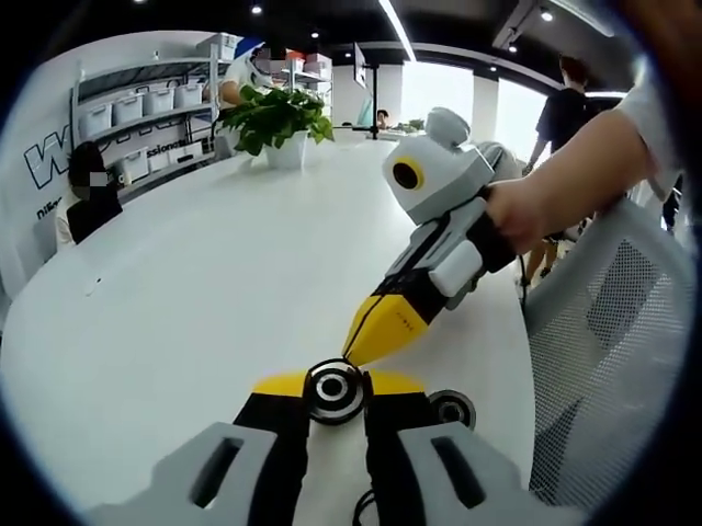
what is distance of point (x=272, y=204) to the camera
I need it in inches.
Around 17.1 inches
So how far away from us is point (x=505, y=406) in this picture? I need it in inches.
Around 4.9 inches
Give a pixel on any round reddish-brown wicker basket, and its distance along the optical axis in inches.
I can't spot any round reddish-brown wicker basket.
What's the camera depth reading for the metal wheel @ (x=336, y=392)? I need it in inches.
Around 5.1 inches
